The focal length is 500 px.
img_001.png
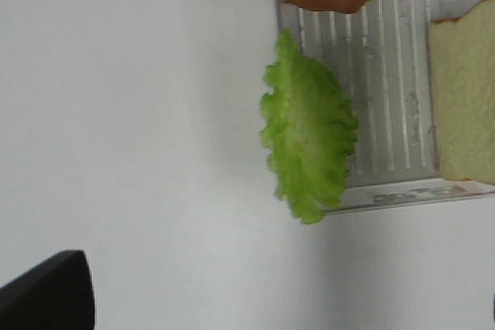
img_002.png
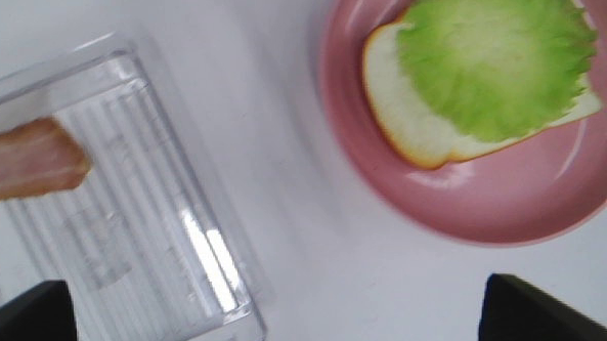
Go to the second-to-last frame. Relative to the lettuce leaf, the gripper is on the left.
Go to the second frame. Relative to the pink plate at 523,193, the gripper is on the left.
